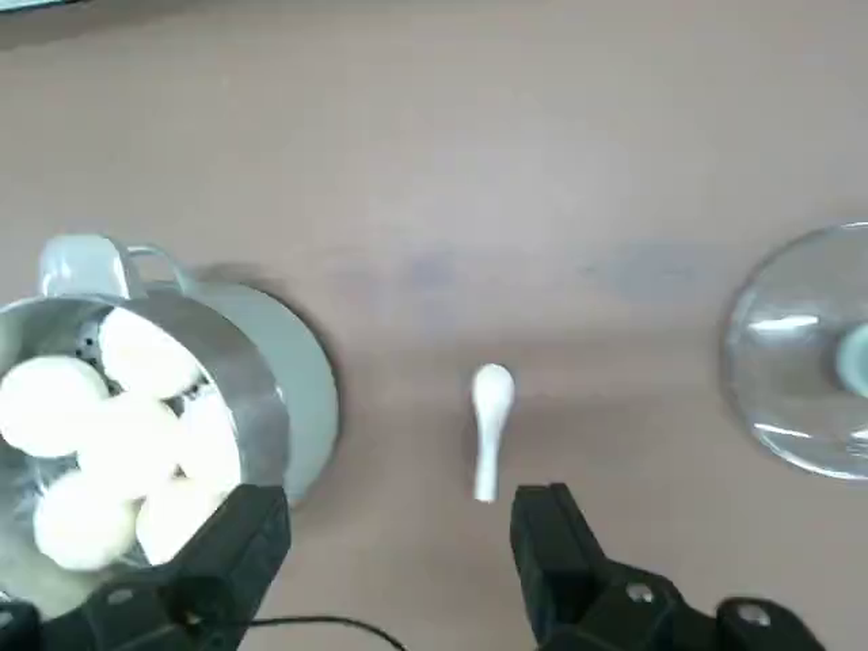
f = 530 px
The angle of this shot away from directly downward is 9°.
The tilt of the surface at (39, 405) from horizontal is 29°.
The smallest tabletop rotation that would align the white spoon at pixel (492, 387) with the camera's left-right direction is 89°.
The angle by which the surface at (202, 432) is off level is 25°.
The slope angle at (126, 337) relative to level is 14°.
